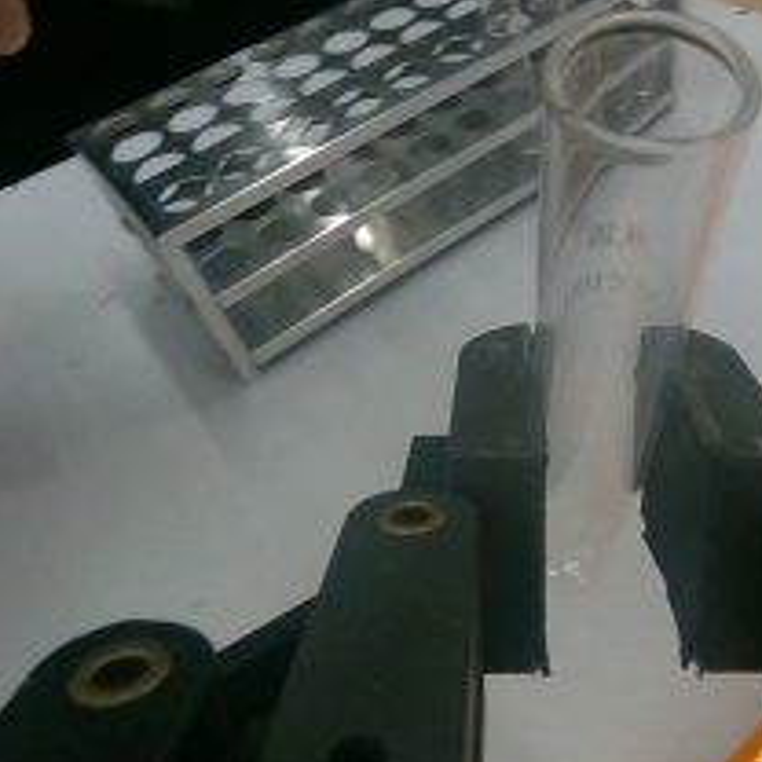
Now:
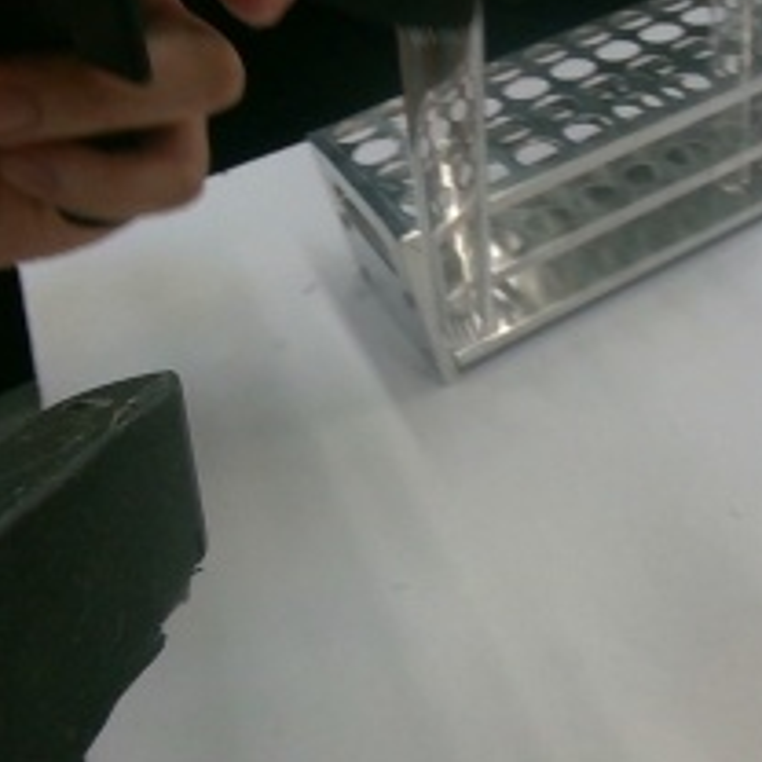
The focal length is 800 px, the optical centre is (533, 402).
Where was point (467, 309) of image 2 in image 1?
[255, 304]
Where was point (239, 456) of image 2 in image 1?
[29, 488]
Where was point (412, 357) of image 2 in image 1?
[213, 360]
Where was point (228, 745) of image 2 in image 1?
out of view
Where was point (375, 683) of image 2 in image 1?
hidden
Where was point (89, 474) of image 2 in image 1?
on the gripper
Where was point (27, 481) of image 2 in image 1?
on the gripper
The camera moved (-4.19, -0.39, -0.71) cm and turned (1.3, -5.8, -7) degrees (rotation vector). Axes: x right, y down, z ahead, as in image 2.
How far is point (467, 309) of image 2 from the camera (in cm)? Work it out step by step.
In image 1: (255, 304)
Lens distortion: small
With the camera's turn undone = (255, 304) rotated by (-1.3, 5.8, 7) degrees = (356, 298)
Parallax in x = 356 − 467 = -111 px
Pixels from centre = 356 − 533 = -177 px
Depth = (focal length × move right − pixels from centre × move ahead) ÷ parallax = (800 × (-4.19) − (-177) × (-0.71)) ÷ (-111) = (-3352 − 125.67) ÷ (-111) = -3477.67 ÷ (-111) = 31.3 cm
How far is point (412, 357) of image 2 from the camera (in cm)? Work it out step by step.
In image 1: (213, 360)
Lens distortion: small
With the camera's turn undone = (213, 360) rotated by (-1.3, 5.8, 7) degrees = (310, 347)
Parallax in x = 310 − 412 = -102 px
Pixels from centre = 310 − 533 = -223 px
Depth = (focal length × move right − pixels from centre × move ahead) ÷ parallax = (800 × (-4.19) − (-223) × (-0.71)) ÷ (-102) = (-3352 − 158.33) ÷ (-102) = -3510.33 ÷ (-102) = 34.4 cm
